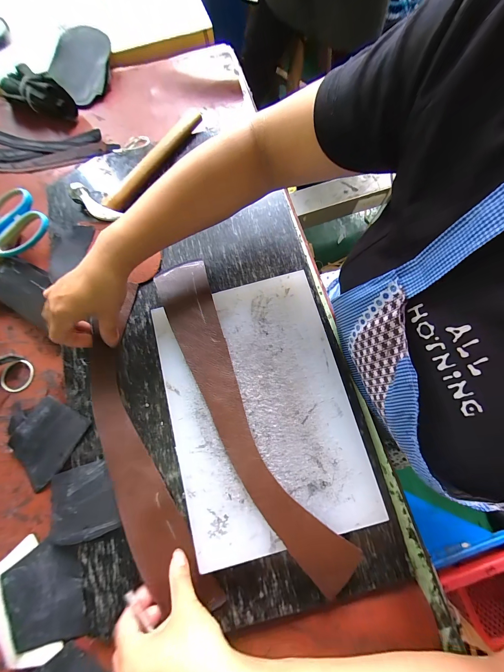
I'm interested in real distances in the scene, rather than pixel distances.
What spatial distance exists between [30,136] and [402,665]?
82.6 cm

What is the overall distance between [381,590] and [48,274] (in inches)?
22.49

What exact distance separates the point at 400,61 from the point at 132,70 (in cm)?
55.3

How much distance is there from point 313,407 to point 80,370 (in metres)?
0.303

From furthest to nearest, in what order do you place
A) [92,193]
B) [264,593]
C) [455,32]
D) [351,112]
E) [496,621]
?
[496,621] > [92,193] > [264,593] > [351,112] > [455,32]

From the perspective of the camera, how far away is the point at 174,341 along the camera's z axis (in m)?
0.323

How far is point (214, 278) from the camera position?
14.72 inches

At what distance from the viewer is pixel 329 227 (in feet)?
3.769

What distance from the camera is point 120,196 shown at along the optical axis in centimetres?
39.5

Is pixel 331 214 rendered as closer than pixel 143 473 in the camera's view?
No

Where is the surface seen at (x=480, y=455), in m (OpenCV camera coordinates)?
(0.174, 0.091, 0.202)

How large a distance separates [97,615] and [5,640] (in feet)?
0.340

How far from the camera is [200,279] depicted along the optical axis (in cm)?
35.5

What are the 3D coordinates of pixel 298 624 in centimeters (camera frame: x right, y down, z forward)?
(5.1, 31.3, 28.8)

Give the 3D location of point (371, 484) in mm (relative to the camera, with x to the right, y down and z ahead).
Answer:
(127, 158, 282)

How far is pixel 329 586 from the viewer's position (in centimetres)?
27.1

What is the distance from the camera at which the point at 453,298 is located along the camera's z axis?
191 millimetres

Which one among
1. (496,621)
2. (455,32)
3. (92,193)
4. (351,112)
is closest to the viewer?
(455,32)

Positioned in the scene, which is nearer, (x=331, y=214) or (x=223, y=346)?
(x=223, y=346)

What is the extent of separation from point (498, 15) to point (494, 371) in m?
0.194

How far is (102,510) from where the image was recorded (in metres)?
0.304

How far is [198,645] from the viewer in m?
0.217

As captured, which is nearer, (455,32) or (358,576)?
(455,32)
